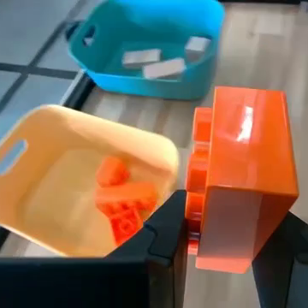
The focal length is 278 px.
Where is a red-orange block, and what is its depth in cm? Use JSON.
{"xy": [246, 174], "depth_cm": 6.4}
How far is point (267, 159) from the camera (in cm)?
6.6
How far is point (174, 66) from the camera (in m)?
0.405
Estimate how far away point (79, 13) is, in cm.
214.2
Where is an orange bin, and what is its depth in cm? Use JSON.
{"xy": [21, 185], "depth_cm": 33.5}
